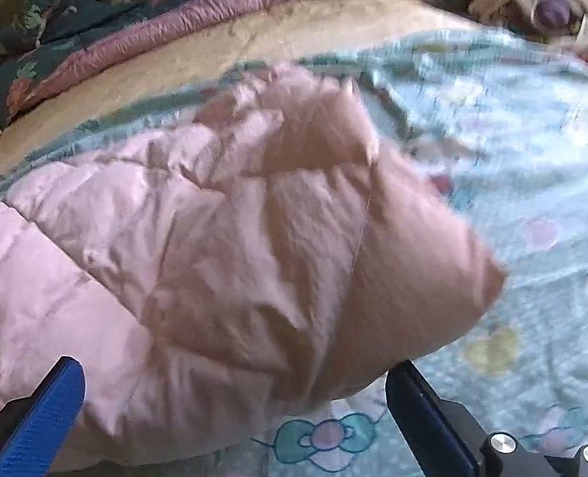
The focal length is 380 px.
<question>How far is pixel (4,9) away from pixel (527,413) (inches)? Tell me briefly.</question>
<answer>Roughly 97.7 inches in a straight line.</answer>
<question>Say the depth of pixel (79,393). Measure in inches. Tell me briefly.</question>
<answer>About 3.9 inches from the camera.</answer>
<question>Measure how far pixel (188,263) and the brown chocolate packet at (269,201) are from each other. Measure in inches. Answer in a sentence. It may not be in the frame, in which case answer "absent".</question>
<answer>absent</answer>
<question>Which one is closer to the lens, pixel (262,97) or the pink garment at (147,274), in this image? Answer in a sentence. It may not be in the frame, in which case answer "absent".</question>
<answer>That's the pink garment at (147,274).</answer>
